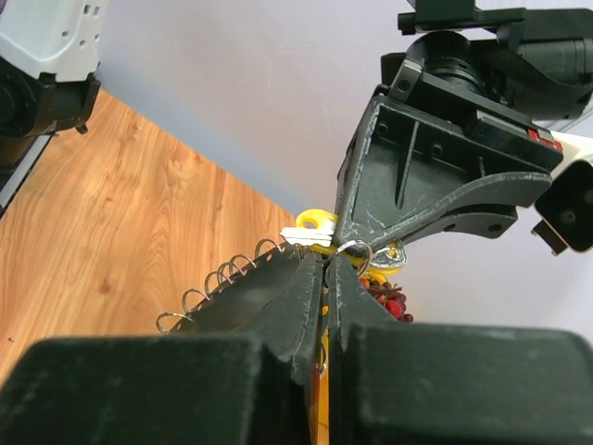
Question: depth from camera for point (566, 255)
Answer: about 691 mm

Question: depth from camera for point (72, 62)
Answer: about 355 mm

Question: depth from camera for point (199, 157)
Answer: about 747 mm

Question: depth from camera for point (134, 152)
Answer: about 622 mm

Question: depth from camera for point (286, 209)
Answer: about 924 mm

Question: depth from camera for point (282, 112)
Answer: about 764 mm

